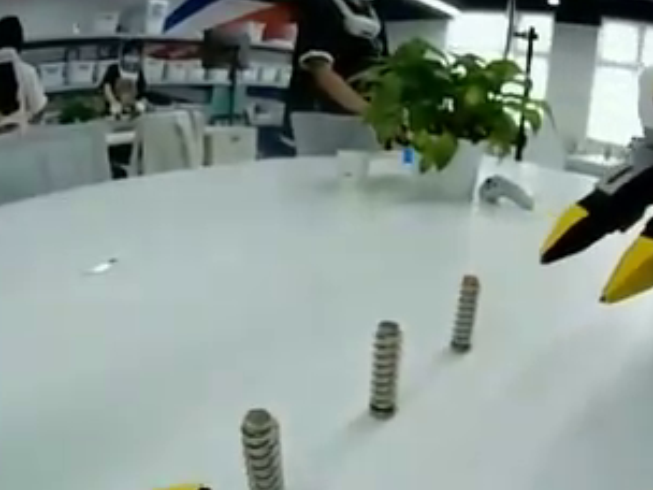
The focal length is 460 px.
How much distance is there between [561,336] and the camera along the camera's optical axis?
0.349 meters

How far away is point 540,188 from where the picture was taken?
3.724 feet

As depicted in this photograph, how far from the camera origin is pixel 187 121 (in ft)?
8.700

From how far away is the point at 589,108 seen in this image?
4.240 metres

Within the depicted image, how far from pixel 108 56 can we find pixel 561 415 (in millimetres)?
4959

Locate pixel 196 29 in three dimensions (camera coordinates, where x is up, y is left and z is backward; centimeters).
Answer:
(229.2, 151.4, -439.3)

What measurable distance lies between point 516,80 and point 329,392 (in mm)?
751

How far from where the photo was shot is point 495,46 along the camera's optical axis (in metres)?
4.833

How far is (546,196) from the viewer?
1038mm

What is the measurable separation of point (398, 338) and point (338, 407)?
66 mm

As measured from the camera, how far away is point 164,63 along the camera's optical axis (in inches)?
169.51

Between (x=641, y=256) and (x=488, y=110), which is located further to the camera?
(x=488, y=110)

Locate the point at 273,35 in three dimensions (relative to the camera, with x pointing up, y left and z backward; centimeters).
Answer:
(232.1, 69.6, -471.5)

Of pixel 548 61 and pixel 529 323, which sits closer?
pixel 529 323

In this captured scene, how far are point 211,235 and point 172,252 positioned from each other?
3.22 inches

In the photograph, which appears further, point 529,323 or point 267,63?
point 267,63

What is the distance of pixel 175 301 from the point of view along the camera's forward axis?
0.410 m
